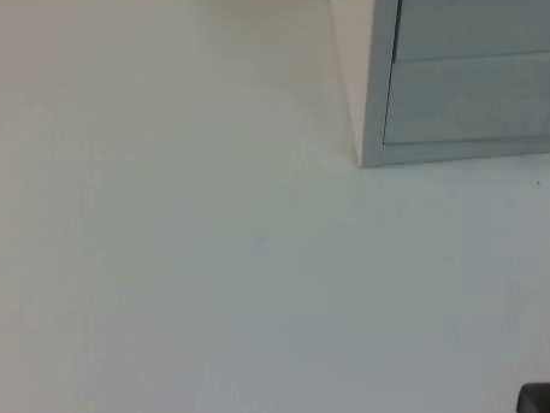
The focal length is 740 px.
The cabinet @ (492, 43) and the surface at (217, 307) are 25.4 cm apart.
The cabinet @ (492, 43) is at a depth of 49.9 cm.
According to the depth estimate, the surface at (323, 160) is 58.6 cm from the camera.
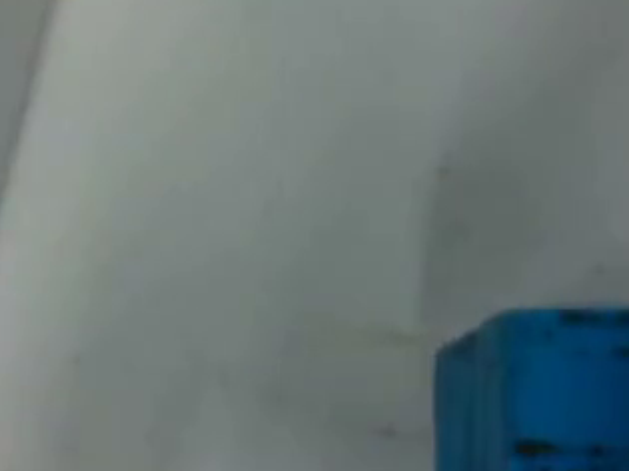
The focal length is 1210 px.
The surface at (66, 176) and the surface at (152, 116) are 1.6 cm apart.
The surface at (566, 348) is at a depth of 9.9 cm.
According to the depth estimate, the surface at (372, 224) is 18.1 cm from the camera.
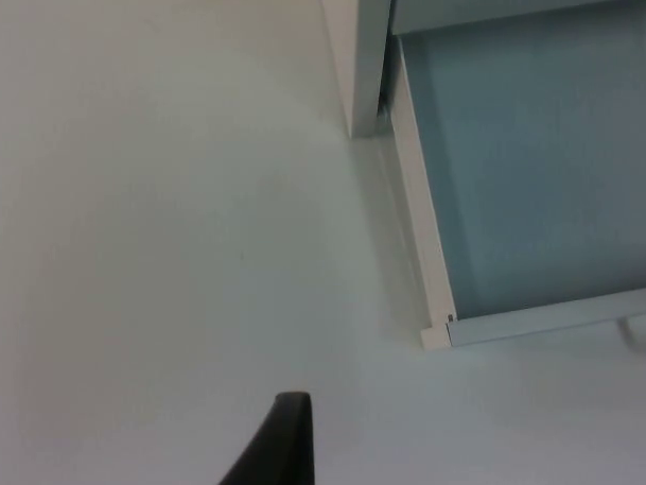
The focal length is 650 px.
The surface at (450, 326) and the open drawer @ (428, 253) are 8.4 cm apart.
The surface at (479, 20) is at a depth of 32.6 cm.
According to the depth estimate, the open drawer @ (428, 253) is 38.1 cm from the camera.
